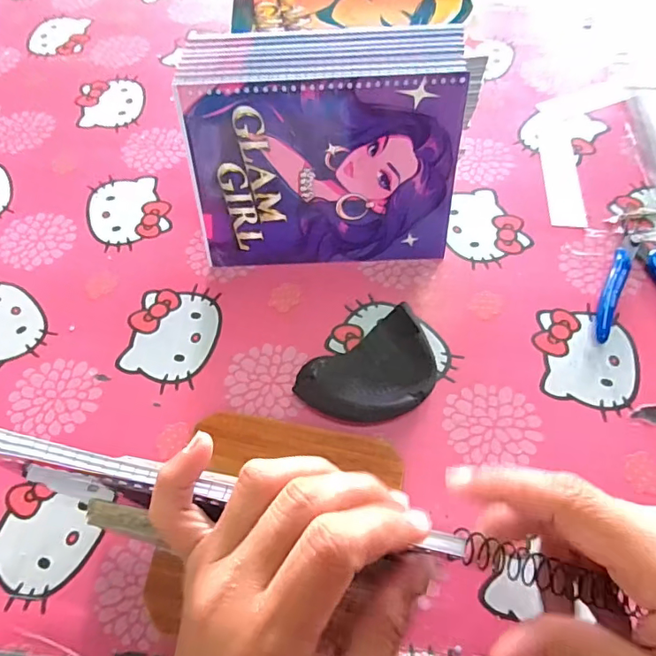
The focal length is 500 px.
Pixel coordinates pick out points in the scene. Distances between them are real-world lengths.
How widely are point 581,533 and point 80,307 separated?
0.383 meters

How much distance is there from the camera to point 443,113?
13.93 inches

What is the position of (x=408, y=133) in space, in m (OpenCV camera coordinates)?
(0.058, -0.141, 0.363)

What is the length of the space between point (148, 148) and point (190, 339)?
0.227m

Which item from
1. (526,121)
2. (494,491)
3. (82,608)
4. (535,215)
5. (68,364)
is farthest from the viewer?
(526,121)

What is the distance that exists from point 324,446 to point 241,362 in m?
0.092

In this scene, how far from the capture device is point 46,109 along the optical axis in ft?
1.722

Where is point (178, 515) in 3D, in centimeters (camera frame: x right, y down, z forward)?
(-5.5, 6.9, 18.3)

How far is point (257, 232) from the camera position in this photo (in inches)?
15.98

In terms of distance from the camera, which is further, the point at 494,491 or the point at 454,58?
the point at 454,58

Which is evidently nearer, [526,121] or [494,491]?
[494,491]

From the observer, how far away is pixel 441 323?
15.71 inches

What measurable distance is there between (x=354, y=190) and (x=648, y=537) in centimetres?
30.0

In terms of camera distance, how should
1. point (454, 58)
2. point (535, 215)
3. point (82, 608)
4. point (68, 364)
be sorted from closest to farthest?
1. point (82, 608)
2. point (454, 58)
3. point (68, 364)
4. point (535, 215)

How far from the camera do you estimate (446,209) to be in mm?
403

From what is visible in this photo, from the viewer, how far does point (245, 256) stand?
0.420 meters

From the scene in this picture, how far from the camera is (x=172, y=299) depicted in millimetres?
411

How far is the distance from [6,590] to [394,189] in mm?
378

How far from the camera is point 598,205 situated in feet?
1.491

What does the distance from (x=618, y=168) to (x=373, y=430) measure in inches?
13.83

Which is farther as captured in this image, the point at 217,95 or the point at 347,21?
the point at 347,21

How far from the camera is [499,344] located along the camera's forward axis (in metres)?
0.390

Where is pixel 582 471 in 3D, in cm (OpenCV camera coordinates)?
(17.3, 9.7, 34.7)
